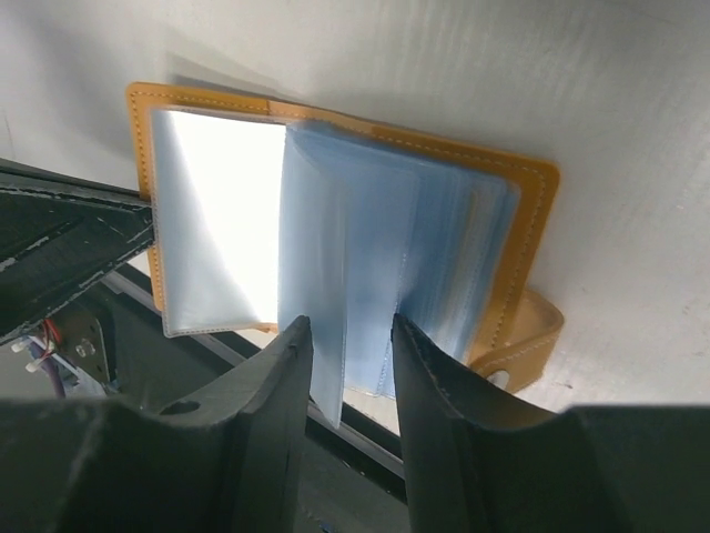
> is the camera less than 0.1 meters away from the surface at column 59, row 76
no
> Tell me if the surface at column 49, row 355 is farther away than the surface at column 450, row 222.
yes
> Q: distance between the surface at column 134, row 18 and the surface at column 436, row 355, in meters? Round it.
about 0.18 meters
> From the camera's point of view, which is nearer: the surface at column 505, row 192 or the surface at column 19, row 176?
the surface at column 505, row 192
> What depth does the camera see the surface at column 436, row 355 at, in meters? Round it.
about 0.10 meters
